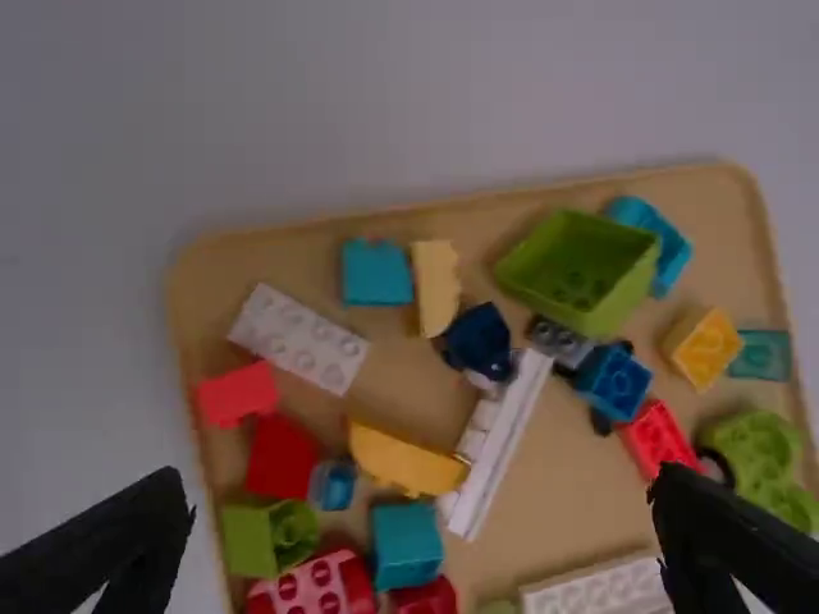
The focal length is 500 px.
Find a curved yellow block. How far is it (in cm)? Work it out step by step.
Pixel: (407, 462)
Edges: (348, 445), (461, 484)
Span in the image = sqrt((461 - 348)^2 + (484 - 445)^2) = 120 px
Physical span: about 5.9 cm
Distance from the camera = focal length * physical span / span in the image = 500 * 5.9 / 120 = 24.6 cm
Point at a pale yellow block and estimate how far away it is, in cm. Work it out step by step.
Pixel: (435, 285)
Edges: (432, 240), (444, 330)
Span in the image = sqrt((444 - 432)^2 + (330 - 240)^2) = 91 px
Physical span: about 4.6 cm
Distance from the camera = focal length * physical span / span in the image = 500 * 4.6 / 91 = 25.3 cm
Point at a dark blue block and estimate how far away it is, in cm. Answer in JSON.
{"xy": [480, 343], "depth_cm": 25.5}
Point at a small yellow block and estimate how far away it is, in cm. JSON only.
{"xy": [703, 347], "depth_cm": 30.7}
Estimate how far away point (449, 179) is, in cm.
29.4
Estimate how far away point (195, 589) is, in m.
0.240
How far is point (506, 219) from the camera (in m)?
0.298
